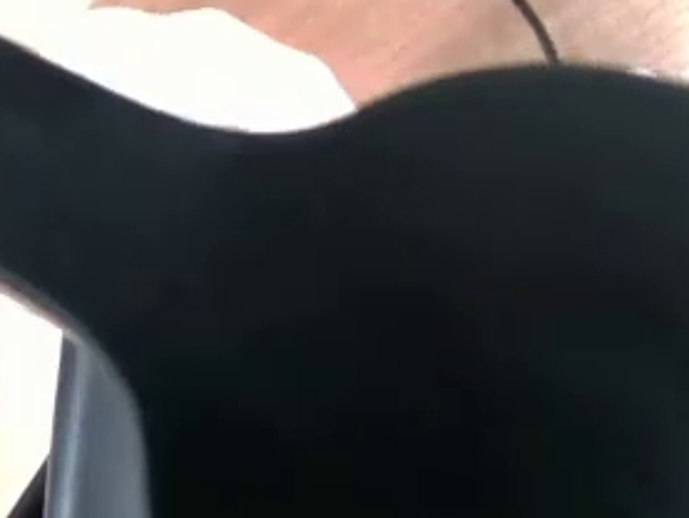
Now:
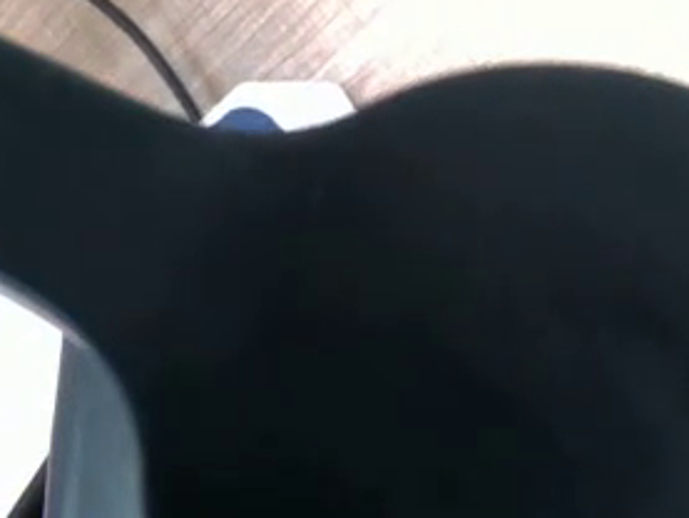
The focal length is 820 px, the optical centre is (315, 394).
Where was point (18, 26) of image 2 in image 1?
[438, 11]
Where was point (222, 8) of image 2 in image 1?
[607, 19]
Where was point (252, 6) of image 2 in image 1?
[632, 20]
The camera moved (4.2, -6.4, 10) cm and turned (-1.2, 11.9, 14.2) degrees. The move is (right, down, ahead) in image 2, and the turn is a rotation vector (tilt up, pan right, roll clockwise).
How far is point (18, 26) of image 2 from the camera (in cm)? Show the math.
In image 1: (438, 11)
Lens distortion: small
Without the rotation = (438, 11) rotated by (1.2, -11.9, -14.2) degrees = (168, -9)
Shift in x = 168 - 18 = 150 px
Pixels from centre = 168 - 315 = -147 px
Depth = (focal length · move right - pixels from centre · move ahead) / shift = (820 · 4.2 - (-147) · 10) / 150 = (3444 - (-1470)) / 150 = 4914 / 150 = 32.8 cm
